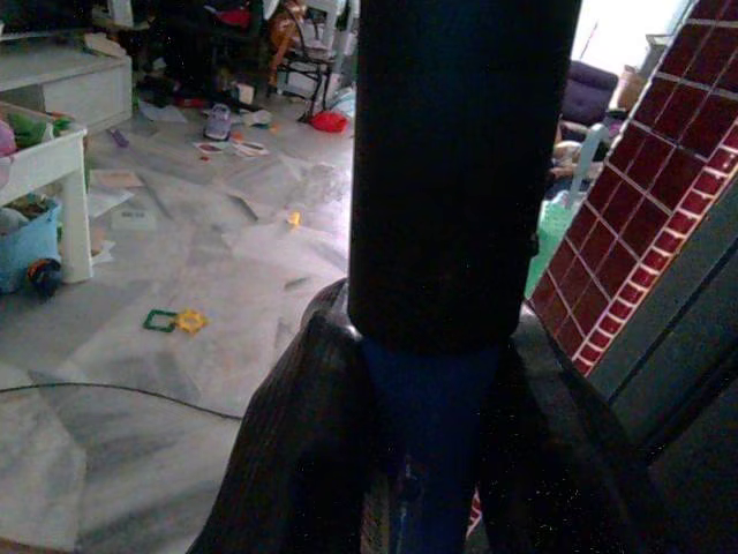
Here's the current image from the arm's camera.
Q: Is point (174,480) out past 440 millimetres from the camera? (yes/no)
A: yes
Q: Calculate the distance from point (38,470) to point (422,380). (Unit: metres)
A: About 1.009 metres.
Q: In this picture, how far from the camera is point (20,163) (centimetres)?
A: Somewhere near 88.9 centimetres.
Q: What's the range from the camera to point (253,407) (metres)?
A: Point (253,407) sits about 0.065 metres away.
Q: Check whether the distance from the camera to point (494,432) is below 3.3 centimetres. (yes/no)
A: no
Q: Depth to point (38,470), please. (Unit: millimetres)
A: 821 millimetres from the camera.
